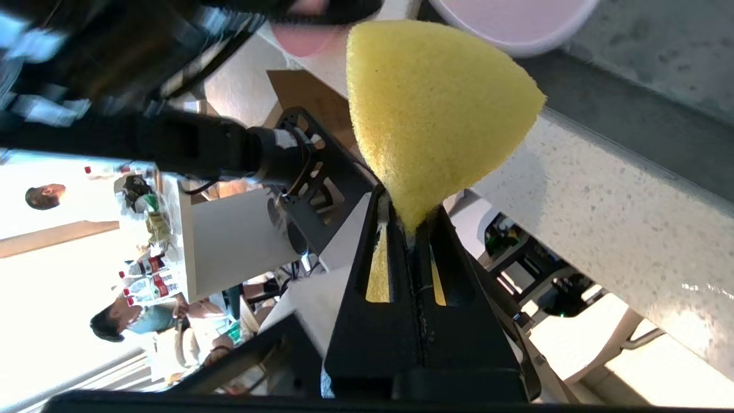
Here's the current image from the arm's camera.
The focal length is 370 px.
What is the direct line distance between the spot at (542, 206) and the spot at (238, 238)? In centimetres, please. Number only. 177.2
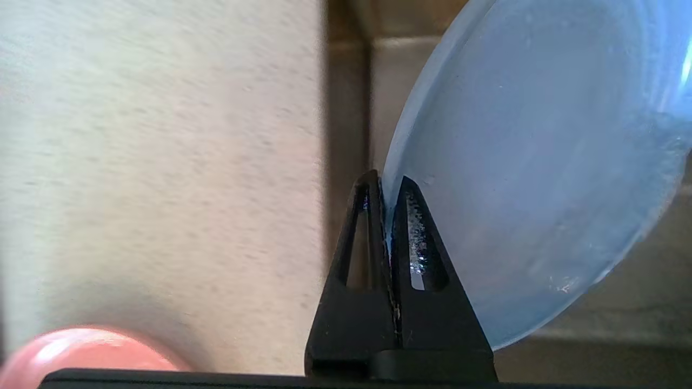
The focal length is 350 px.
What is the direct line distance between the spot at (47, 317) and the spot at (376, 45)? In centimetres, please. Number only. 43.2
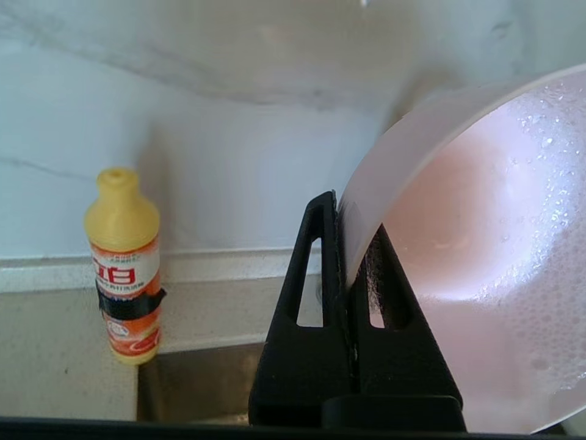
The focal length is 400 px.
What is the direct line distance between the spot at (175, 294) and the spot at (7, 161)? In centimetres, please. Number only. 23.6
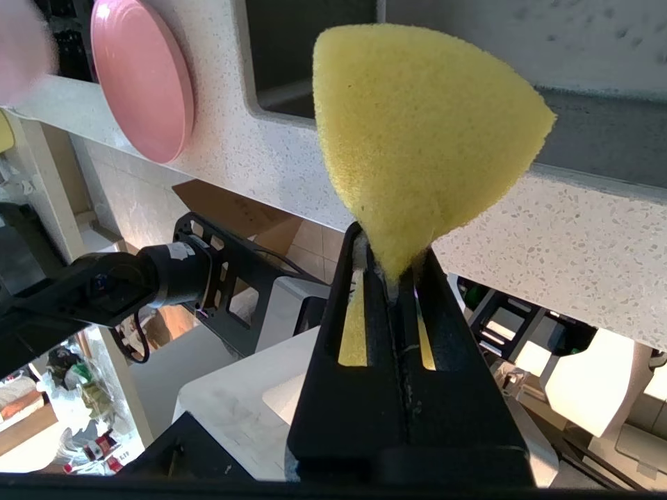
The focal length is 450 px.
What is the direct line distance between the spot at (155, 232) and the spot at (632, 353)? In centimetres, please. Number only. 267.8
